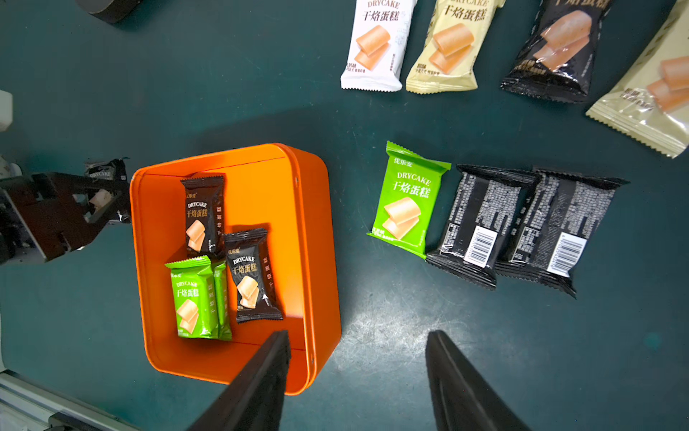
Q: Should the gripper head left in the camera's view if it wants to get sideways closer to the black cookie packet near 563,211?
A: No.
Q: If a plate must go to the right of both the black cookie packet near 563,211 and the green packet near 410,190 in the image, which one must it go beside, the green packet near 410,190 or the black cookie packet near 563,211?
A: The black cookie packet.
